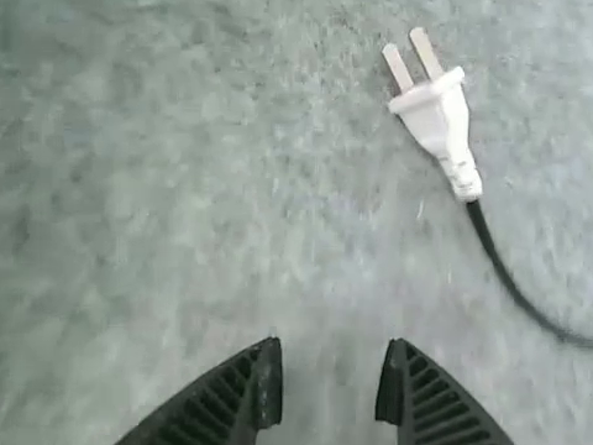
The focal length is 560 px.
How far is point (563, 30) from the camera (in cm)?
23.2
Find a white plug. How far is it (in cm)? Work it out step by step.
Location: (433, 109)
Edges: (403, 121), (467, 110)
Span in pixels = sqrt((467 - 403)^2 + (121 - 110)^2) = 65 px
Physical span ≈ 2.0 cm
Depth = focal length * physical span / span in pixels = 560 * 2.0 / 65 = 17.2 cm
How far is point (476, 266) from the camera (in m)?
0.196
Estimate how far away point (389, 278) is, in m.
0.178
